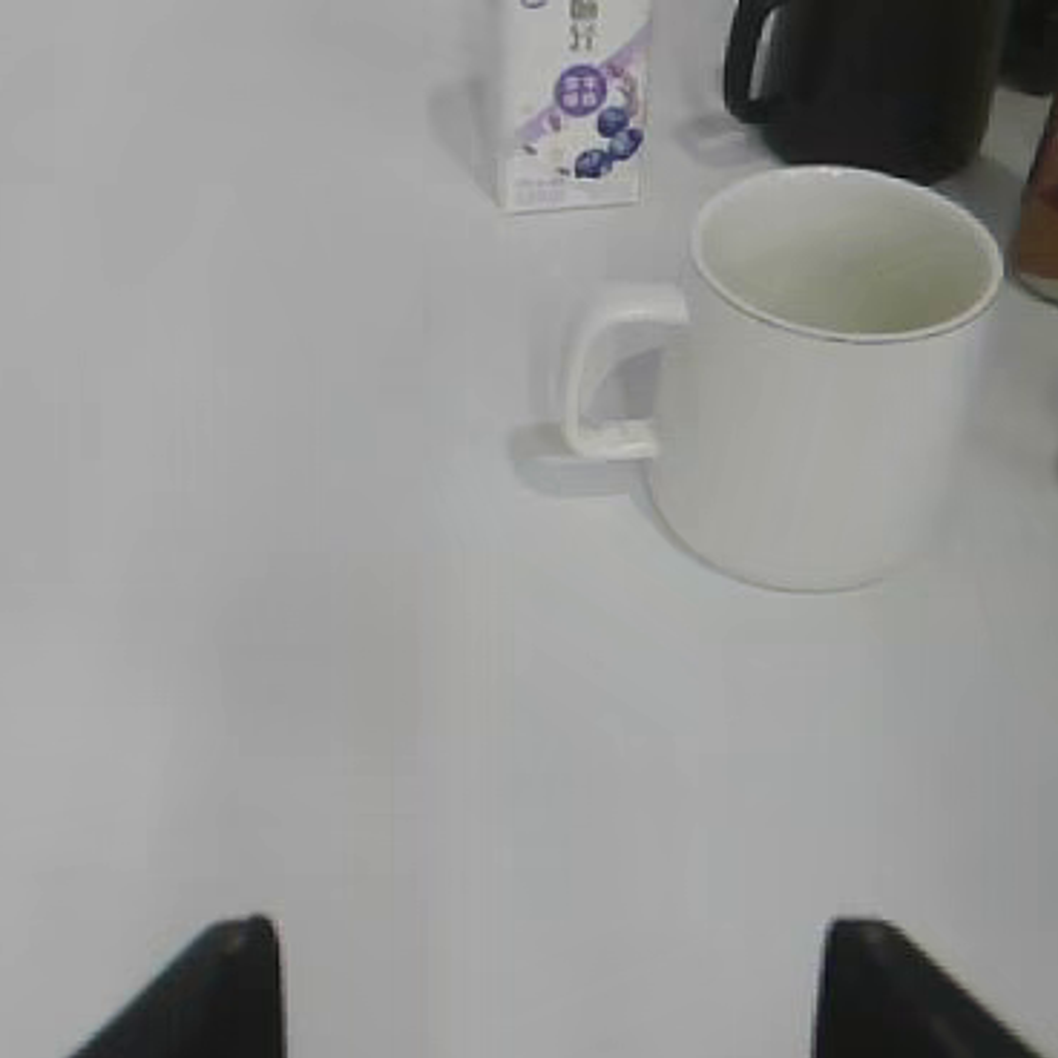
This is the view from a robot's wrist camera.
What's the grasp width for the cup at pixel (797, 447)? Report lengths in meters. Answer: 0.105 meters
